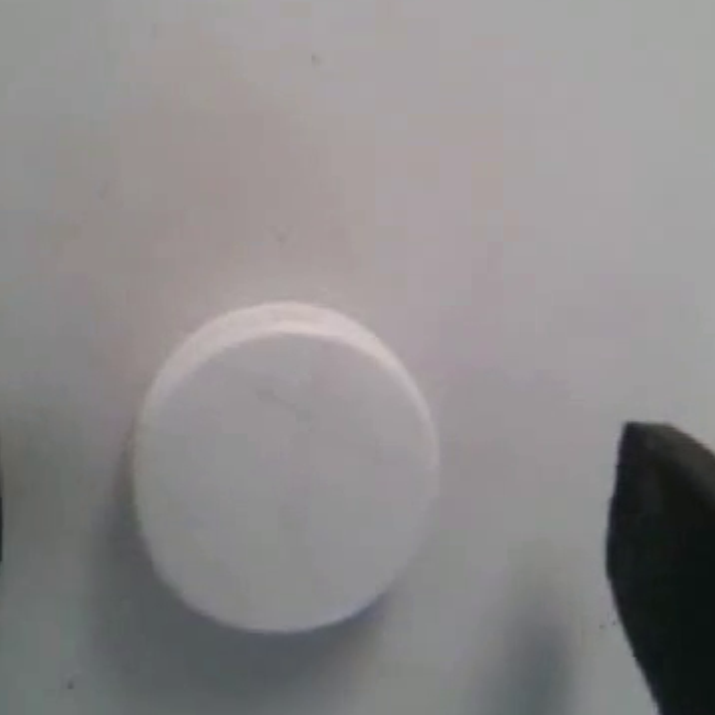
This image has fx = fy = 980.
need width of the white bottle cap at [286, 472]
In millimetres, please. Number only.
39
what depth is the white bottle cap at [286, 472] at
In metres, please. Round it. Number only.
0.12
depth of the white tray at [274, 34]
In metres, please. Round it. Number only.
0.13
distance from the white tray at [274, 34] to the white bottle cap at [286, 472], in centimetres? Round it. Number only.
6
